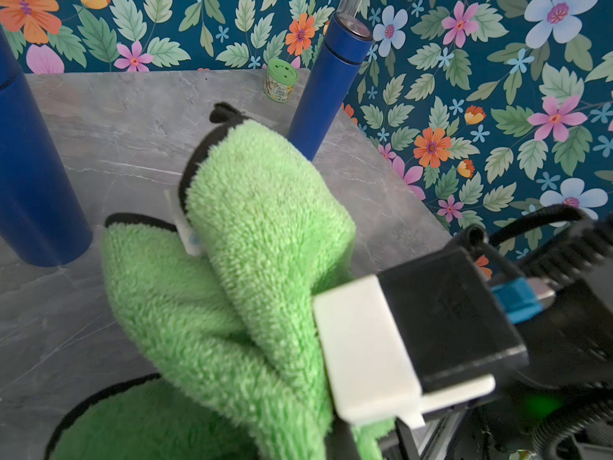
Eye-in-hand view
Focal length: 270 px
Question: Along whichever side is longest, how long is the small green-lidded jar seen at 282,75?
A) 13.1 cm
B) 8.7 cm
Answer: B

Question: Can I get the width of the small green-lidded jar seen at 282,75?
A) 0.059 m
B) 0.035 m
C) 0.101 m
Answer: A

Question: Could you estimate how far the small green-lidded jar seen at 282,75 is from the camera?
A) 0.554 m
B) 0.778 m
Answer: A

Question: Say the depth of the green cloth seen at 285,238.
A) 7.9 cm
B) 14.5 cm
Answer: A

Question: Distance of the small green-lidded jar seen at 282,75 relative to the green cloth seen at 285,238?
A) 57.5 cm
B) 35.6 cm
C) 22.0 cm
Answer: A

